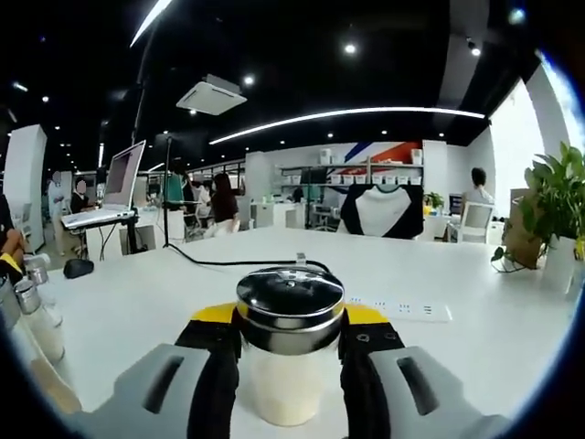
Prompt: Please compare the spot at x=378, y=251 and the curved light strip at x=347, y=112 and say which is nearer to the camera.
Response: The spot at x=378, y=251

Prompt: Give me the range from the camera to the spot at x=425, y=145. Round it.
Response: Roughly 12 ft

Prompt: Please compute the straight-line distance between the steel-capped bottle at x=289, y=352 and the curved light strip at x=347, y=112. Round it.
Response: Roughly 12 ft

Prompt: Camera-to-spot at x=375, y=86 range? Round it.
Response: Roughly 8 ft

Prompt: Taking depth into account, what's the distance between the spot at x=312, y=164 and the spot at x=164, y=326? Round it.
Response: Roughly 18 ft

